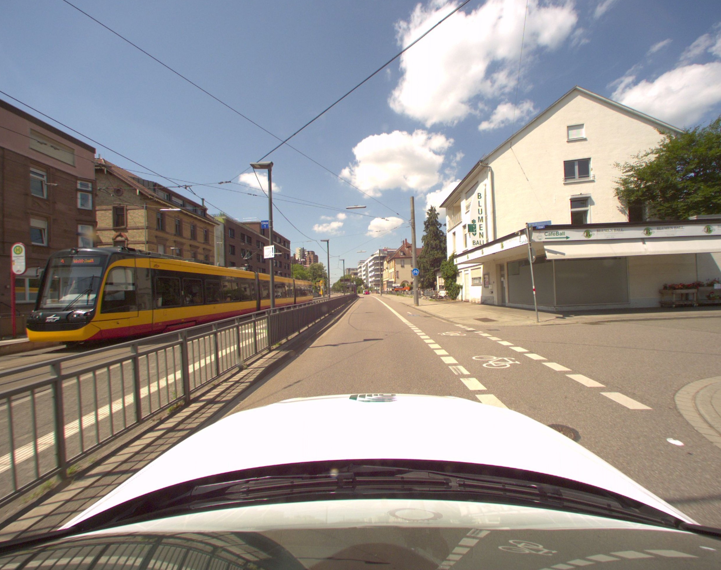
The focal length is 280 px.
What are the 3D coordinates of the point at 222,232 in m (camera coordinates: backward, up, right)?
(-47.53, 8.46, -22.66)

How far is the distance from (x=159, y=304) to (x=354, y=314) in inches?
401

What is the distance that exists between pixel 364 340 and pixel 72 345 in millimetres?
9359

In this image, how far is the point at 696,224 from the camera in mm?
10704

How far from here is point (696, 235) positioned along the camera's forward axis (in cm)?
1070

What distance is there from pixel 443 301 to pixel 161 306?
2227cm

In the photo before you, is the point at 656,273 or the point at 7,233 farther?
the point at 7,233

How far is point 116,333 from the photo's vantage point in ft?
32.7

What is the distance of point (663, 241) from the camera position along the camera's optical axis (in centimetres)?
1077

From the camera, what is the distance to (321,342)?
27.4 ft

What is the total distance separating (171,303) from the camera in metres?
13.7

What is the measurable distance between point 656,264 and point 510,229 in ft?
25.1

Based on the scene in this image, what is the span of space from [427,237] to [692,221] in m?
38.0

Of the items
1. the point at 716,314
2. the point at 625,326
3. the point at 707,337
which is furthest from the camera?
the point at 716,314

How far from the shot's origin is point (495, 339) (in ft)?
24.9

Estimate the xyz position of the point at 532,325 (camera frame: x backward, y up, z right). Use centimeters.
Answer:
(-1018, -144, 630)

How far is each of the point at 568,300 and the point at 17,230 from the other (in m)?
33.5

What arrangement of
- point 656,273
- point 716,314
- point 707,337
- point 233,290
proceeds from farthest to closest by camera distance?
point 233,290 → point 656,273 → point 716,314 → point 707,337

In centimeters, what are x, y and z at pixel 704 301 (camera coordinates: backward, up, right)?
(-1223, -72, 1534)

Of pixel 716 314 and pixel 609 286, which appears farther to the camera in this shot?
pixel 609 286

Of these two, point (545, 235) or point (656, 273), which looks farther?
point (656, 273)

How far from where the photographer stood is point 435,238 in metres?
49.6

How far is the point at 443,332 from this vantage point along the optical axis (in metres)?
9.39
